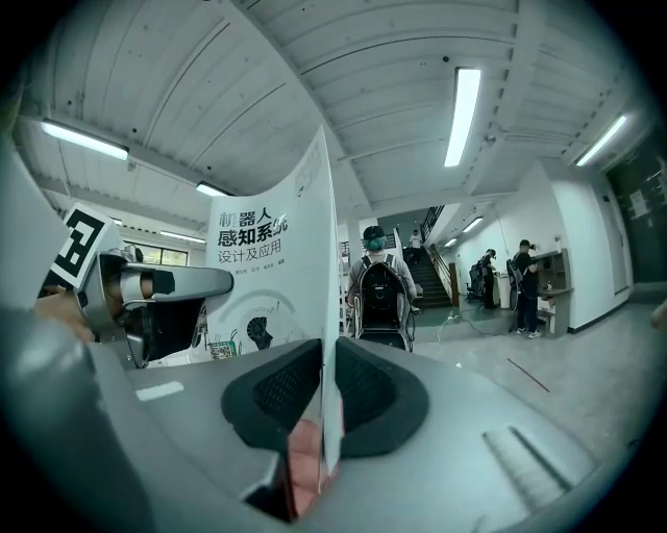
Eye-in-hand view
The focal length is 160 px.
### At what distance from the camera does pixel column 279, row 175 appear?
2.08 metres.

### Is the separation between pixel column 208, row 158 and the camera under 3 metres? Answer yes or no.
Yes.

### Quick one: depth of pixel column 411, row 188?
2.54 metres.

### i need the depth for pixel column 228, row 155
1.53 metres.

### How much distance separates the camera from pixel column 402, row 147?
1.63 metres.

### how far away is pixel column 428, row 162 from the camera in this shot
1.85 metres.

